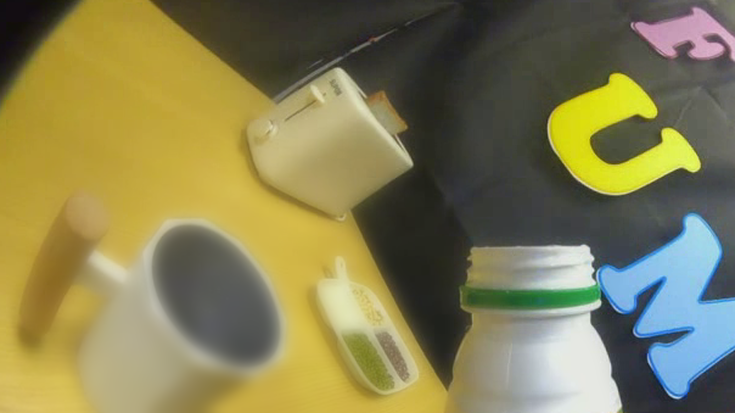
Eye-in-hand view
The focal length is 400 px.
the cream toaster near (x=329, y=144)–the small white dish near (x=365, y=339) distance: 11.0 in.
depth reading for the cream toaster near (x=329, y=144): 20.6 in.
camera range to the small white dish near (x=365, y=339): 17.4 in.
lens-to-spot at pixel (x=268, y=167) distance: 20.9 in.
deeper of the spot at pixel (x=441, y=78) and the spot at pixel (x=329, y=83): The spot at pixel (x=441, y=78).
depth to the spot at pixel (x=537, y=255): 3.5 in.
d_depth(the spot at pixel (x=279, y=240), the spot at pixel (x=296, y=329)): 4.7 in.
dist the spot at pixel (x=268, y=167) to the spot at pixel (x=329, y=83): 5.7 in.
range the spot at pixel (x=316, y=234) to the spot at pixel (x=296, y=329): 10.3 in.
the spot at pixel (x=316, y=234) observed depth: 24.6 in.
